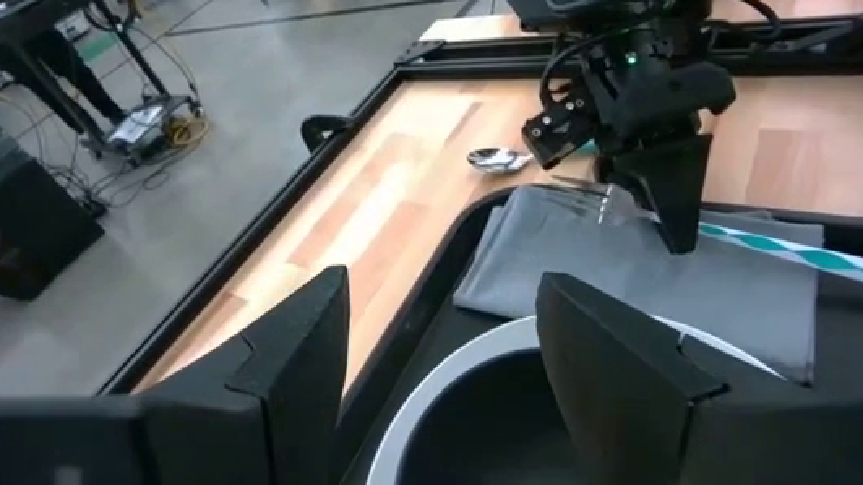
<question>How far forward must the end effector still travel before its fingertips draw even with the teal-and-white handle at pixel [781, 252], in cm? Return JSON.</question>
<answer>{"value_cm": 21.7}</answer>
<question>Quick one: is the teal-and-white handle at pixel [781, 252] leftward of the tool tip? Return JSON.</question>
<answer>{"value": false}</answer>
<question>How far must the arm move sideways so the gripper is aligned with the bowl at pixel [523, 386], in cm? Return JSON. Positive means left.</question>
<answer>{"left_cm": -6.2}</answer>
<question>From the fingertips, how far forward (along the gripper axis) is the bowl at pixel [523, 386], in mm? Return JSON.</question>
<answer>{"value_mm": 148}</answer>
